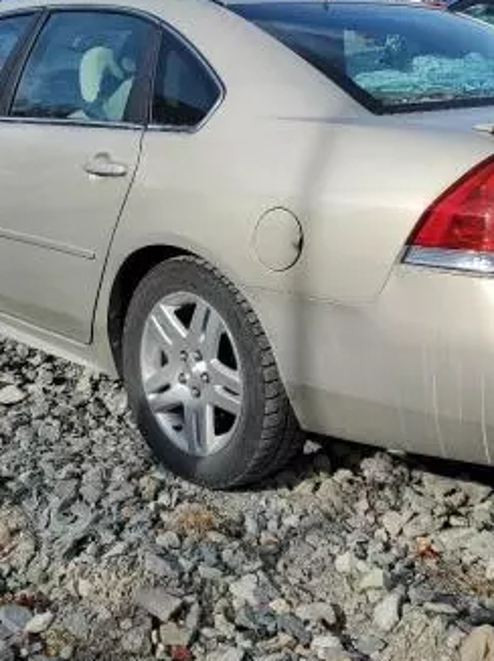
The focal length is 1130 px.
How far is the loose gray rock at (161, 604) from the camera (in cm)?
287.9
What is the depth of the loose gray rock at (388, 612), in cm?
285.4
